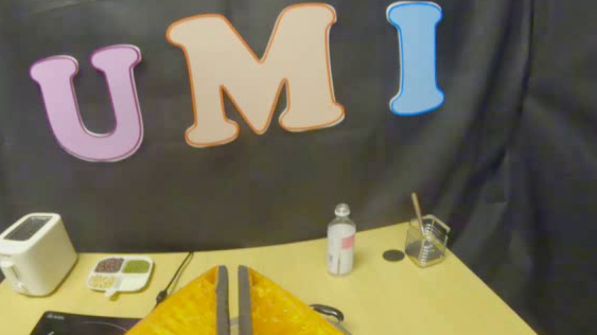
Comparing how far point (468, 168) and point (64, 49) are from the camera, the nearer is point (64, 49).
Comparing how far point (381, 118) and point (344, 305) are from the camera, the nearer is point (344, 305).
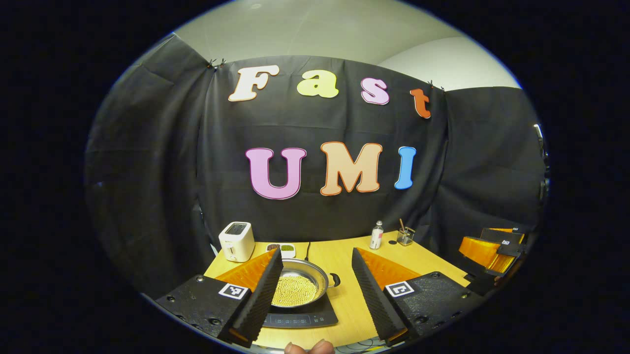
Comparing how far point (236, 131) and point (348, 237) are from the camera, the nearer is point (236, 131).
